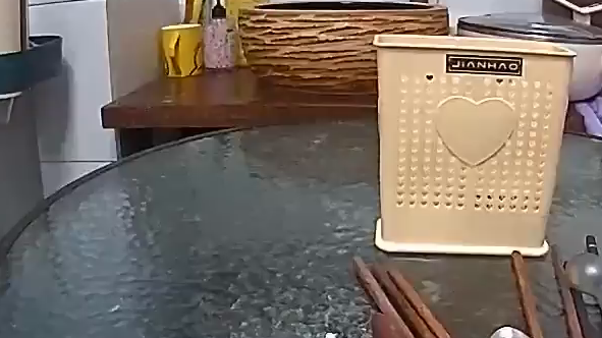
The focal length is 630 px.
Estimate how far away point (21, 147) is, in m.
1.031
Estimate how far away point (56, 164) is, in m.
1.110
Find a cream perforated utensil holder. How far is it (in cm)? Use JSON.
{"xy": [475, 142], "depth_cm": 42.7}
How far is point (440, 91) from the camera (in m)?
0.415
